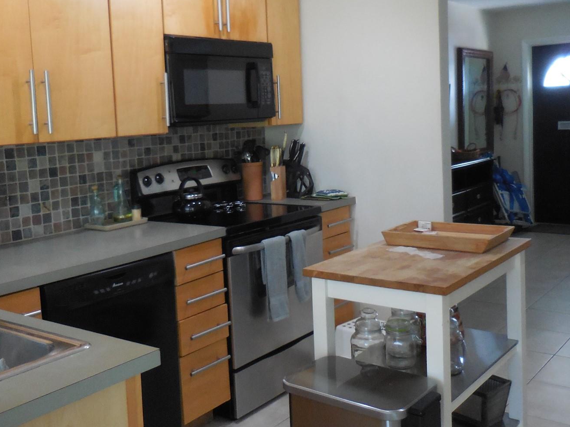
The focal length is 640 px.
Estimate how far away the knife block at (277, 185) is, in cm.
372.9
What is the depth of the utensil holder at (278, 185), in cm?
372.9
